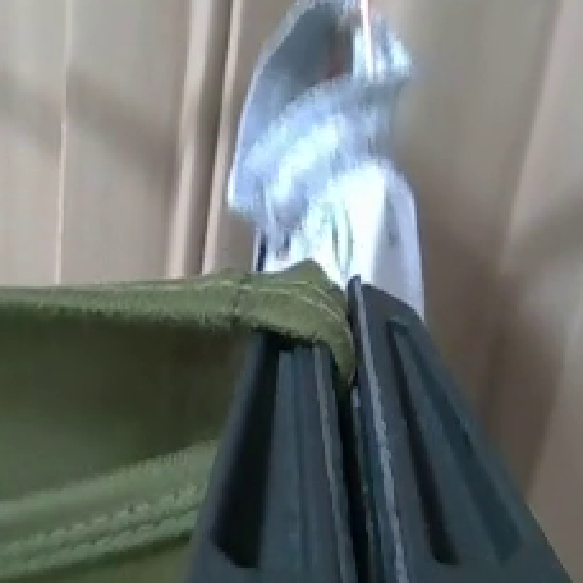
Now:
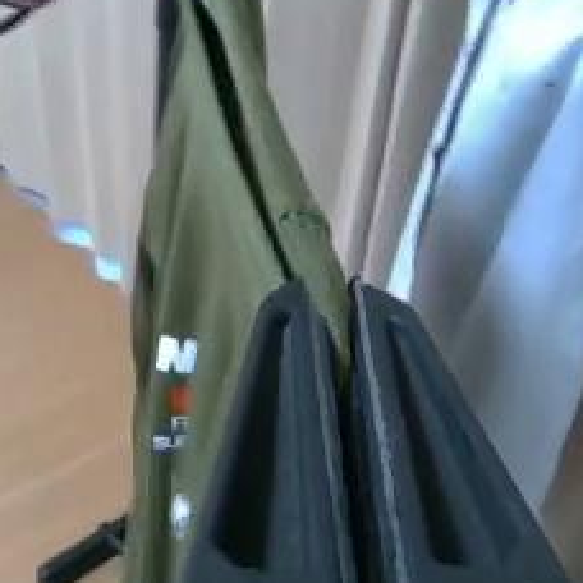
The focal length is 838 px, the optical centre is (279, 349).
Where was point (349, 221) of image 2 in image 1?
hidden
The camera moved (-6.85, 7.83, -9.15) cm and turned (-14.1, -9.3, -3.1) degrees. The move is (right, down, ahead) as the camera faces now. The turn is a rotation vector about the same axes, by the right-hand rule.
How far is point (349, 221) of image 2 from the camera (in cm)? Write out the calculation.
Same point in image 1: hidden, so can't triangulate
Depth: about 100.2 cm
